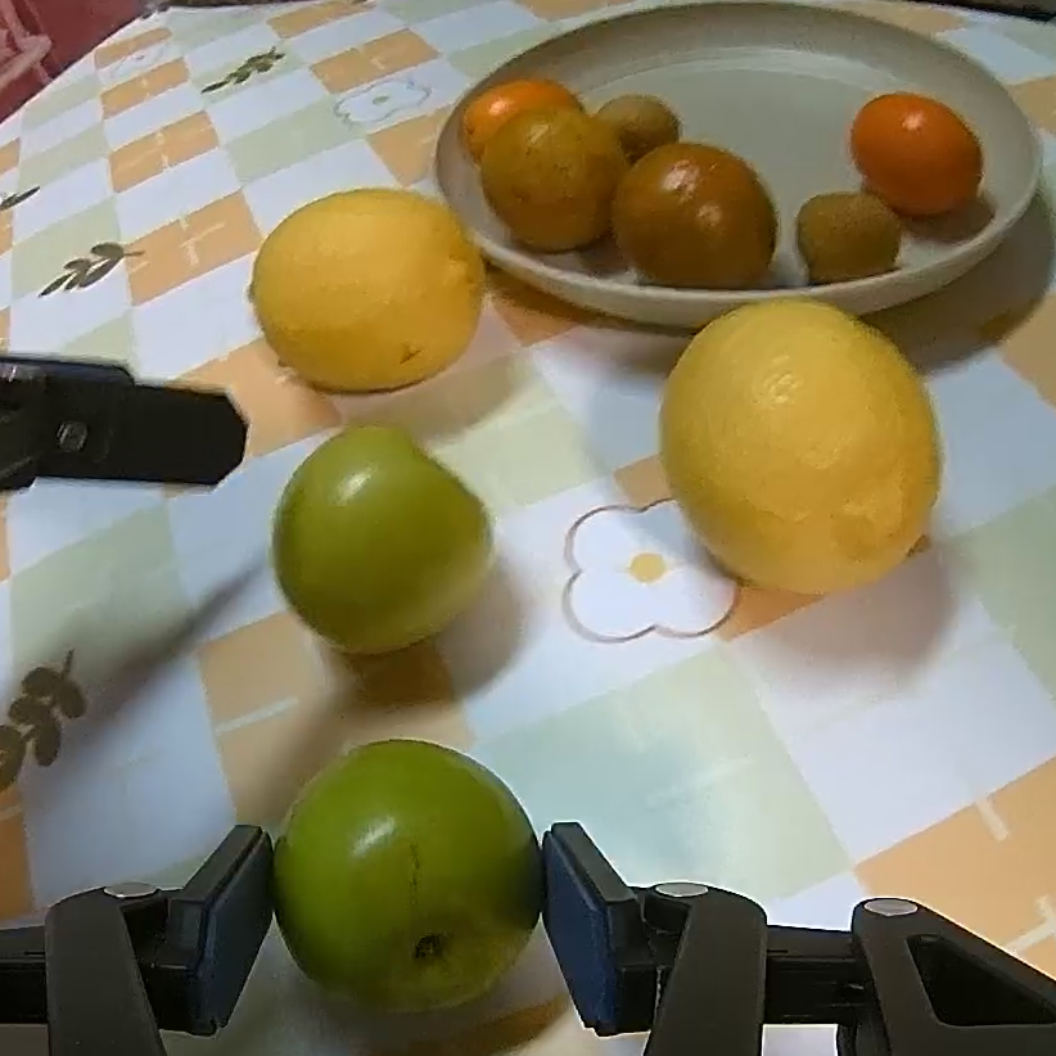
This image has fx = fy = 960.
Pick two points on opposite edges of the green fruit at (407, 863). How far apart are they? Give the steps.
True size: about 4.1 cm
Opposite edges: (407, 739), (407, 1012)
Apparent size = 1012 - 739 = 273 px
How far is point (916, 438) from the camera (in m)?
0.15
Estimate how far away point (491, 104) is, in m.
0.28
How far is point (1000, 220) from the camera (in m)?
0.20
